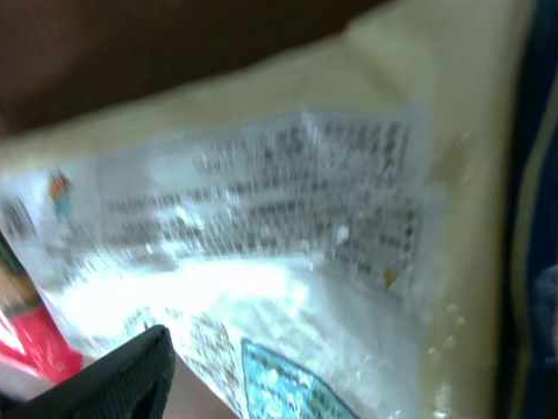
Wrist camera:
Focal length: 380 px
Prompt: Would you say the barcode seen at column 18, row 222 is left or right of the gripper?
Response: left

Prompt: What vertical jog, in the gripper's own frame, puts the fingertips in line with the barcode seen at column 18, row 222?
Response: Down 0.8 inches.

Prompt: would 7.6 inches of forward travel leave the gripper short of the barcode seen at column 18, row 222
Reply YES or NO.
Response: NO.

